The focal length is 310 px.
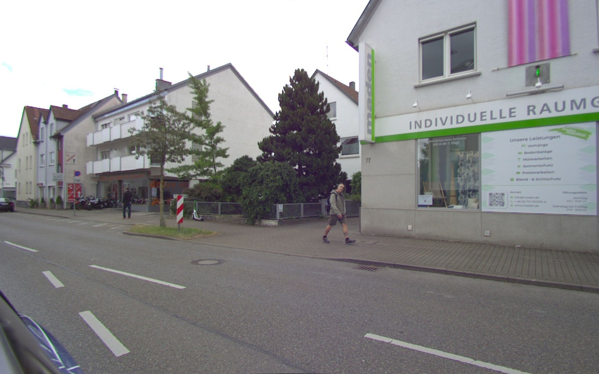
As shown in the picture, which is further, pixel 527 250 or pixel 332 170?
pixel 332 170

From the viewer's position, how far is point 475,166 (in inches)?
381

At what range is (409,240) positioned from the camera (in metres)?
9.20

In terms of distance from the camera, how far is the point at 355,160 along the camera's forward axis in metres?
22.1

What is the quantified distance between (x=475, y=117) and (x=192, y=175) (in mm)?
21267

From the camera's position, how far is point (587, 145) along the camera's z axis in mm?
7330

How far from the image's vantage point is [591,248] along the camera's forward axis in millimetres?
7236

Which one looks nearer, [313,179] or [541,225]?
[541,225]

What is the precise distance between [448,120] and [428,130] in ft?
2.03

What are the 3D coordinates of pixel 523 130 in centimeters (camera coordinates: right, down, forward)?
(594, -141, 810)

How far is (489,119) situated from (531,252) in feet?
11.6

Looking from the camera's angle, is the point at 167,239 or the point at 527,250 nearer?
the point at 527,250

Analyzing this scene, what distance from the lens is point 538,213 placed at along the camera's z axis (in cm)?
784

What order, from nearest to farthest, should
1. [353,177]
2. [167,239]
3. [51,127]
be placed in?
[167,239] → [353,177] → [51,127]

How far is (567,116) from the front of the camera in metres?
7.53

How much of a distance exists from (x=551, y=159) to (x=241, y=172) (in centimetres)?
1173

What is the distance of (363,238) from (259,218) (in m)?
5.43

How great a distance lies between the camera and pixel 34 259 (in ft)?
23.7

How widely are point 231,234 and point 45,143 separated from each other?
35.1 meters

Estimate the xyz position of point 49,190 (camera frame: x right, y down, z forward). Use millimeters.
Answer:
(-26779, 493, 33938)

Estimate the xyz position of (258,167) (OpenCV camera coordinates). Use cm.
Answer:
(-171, -83, 1461)

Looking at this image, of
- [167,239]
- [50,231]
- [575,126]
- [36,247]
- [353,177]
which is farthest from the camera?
[353,177]

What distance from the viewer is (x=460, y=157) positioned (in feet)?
32.9
